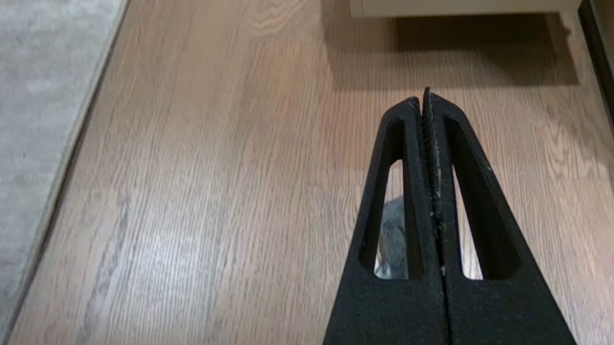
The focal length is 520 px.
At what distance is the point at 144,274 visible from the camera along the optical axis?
80.5 centimetres

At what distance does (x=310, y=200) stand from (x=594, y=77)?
54.3 cm

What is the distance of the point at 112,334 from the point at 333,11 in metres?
0.662

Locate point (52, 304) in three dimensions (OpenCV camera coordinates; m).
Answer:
(-0.354, 0.183, 0.805)

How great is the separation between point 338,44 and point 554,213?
0.485 m

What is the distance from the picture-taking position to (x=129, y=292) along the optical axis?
795 mm

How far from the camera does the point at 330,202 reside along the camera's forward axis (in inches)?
32.07

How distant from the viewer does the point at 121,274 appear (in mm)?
811

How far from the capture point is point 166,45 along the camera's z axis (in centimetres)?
101.9

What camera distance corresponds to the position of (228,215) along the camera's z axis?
830mm

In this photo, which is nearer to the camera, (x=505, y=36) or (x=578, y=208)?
(x=578, y=208)

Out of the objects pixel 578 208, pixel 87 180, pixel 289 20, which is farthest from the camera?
pixel 289 20

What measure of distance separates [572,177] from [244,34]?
643mm

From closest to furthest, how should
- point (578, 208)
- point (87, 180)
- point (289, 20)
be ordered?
point (578, 208) → point (87, 180) → point (289, 20)

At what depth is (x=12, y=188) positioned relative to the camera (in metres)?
0.897

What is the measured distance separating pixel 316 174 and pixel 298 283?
0.572ft

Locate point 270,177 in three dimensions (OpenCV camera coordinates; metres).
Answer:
(-0.055, 0.004, 0.850)

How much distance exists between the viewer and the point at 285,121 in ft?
2.951

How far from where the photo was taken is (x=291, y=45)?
0.980 metres

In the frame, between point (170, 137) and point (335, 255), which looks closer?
point (335, 255)

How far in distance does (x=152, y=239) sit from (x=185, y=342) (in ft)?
0.542

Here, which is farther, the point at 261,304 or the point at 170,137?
the point at 170,137

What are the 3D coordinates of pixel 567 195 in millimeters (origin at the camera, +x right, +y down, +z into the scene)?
(399, 35, 766)
